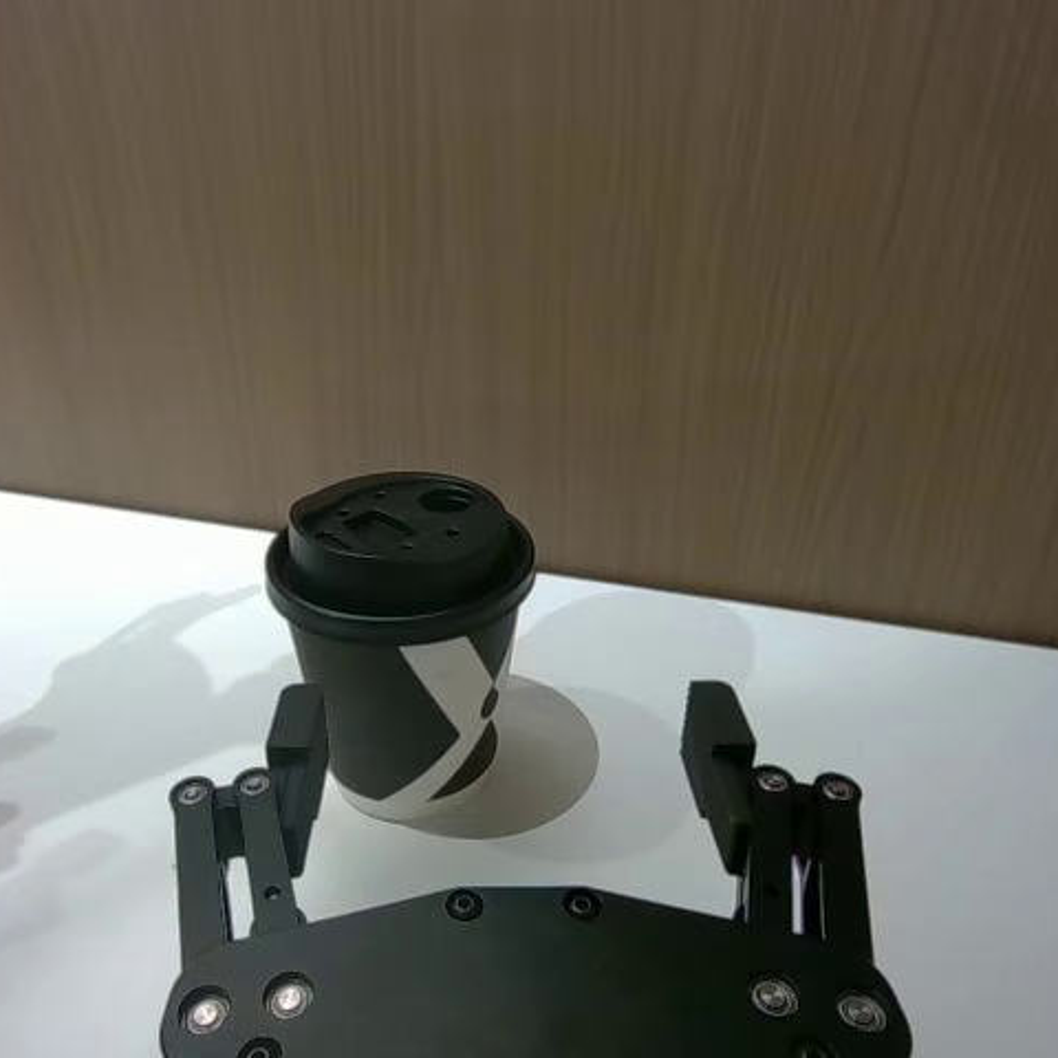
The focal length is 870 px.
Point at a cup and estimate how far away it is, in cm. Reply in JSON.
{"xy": [397, 662], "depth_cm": 26.4}
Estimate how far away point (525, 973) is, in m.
0.11
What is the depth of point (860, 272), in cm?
35.0
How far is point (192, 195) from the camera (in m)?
0.43
